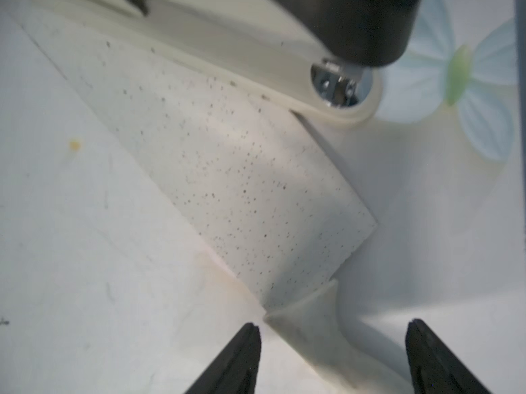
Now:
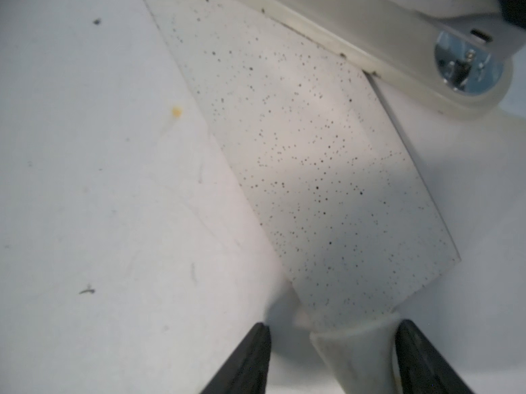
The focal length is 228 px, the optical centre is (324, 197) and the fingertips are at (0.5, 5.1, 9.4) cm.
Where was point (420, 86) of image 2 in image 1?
[302, 104]
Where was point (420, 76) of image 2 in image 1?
[300, 97]
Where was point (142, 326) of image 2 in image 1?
[62, 347]
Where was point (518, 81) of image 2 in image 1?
[391, 93]
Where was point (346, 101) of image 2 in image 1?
[254, 115]
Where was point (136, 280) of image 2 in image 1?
[51, 306]
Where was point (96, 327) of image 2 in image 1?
[14, 356]
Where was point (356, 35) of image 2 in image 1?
[238, 67]
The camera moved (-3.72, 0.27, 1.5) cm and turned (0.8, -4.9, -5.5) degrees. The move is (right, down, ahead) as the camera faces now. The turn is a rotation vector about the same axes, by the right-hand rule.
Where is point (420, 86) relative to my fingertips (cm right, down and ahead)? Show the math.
Same point in image 1: (302, 104)
Lens distortion: small
Without the rotation = (302, 104) rotated by (-0.8, 4.9, 5.5) degrees = (330, 107)
Shift in x = 330 − 420 = -90 px
Pixels from centre = 330 − 324 = 6 px
Depth = (focal length × move right − pixels from centre × move ahead) / shift = (228 × (-3.72) − 6 × 1.5) / (-90) = (-848.16 − 9) / (-90) = -857.16 / (-90) = 9.5 cm
Right of the camera ≈ 4.0 cm
Down from the camera ≈ -4.3 cm
From the fingertips = (right, down, depth) − fingertips = (4.0, -4.3, 9.5) − (0.5, 5.1, 9.4) = (3.5, -9.4, 0.1) cm
Would closing now pinch that exact spot? no
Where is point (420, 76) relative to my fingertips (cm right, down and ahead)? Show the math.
Same point in image 1: (300, 97)
Lens distortion: small
Without the rotation = (300, 97) rotated by (-0.8, 4.9, 5.5) degrees = (329, 100)
Shift in x = 329 − 420 = -91 px
Pixels from centre = 329 − 324 = 5 px
Depth = (focal length × move right − pixels from centre × move ahead) / shift = (228 × (-3.72) − 5 × 1.5) / (-91) = (-848.16 − 7.5) / (-91) = -855.66 / (-91) = 9.4 cm
Right of the camera ≈ 4.0 cm
Down from the camera ≈ -4.7 cm
From the fingertips = (right, down, depth) − fingertips = (4.0, -4.7, 9.4) − (0.5, 5.1, 9.4) = (3.5, -9.8, 0.0) cm
Would closing now pinch that exact spot? no
